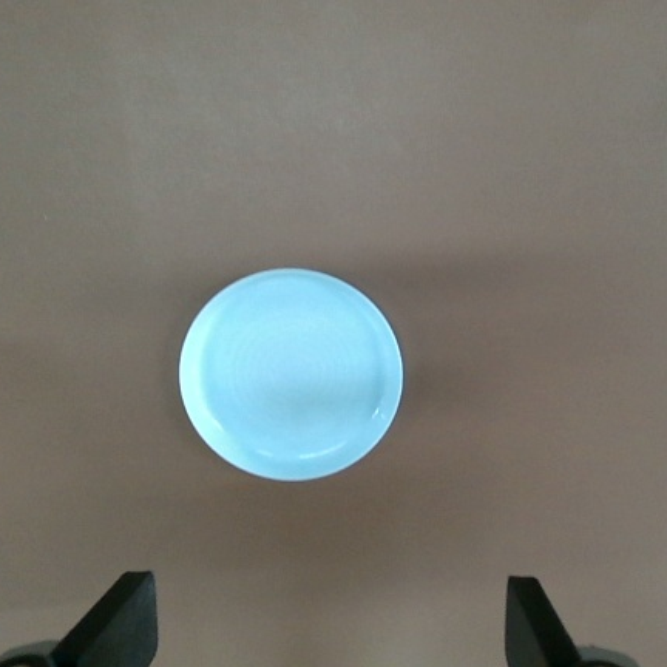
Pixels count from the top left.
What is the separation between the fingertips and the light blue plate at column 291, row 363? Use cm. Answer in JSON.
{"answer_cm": 35.9}
